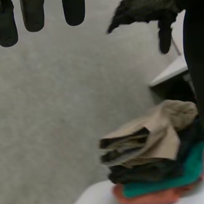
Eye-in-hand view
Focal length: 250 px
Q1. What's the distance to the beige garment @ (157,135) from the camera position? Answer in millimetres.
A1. 560 mm

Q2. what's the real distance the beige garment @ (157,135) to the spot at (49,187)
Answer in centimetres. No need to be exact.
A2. 45 cm

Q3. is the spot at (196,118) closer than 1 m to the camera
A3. yep

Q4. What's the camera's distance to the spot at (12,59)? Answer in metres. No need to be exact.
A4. 0.91 m

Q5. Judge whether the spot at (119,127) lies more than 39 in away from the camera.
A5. yep

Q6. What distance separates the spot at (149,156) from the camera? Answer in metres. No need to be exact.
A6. 0.56 m

